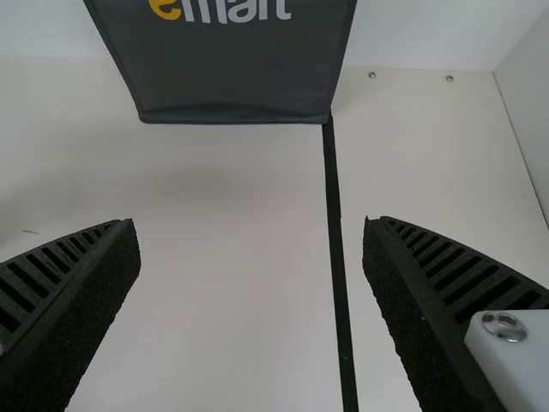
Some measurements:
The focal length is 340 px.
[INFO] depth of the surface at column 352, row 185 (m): 0.494
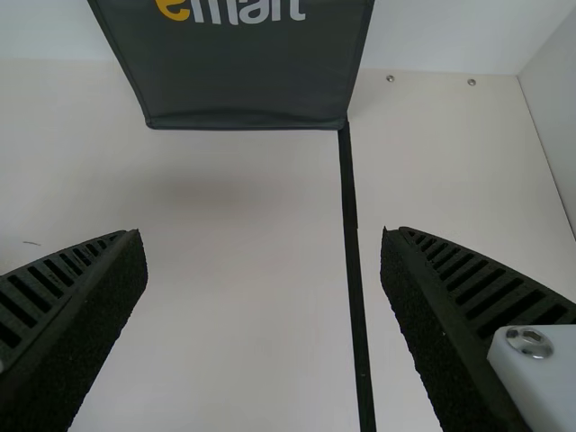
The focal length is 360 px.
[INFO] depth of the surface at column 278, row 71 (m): 0.429
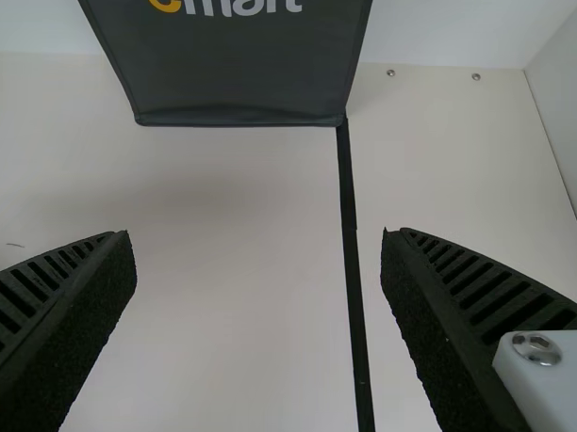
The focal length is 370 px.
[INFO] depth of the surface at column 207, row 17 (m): 0.363
